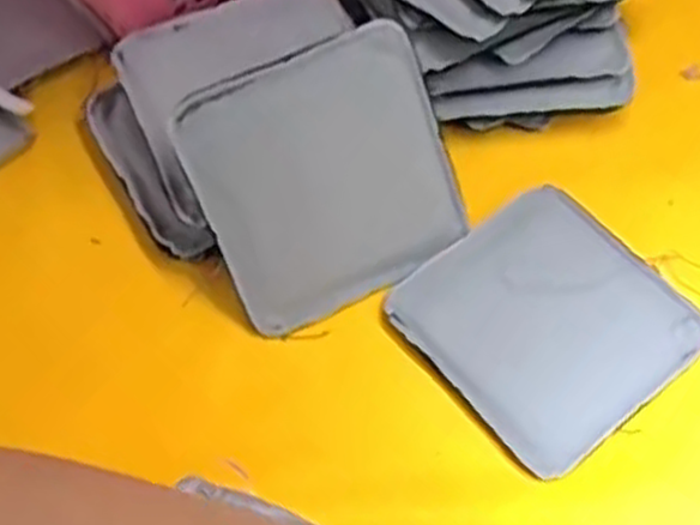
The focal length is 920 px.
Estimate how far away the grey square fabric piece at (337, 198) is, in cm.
47.0
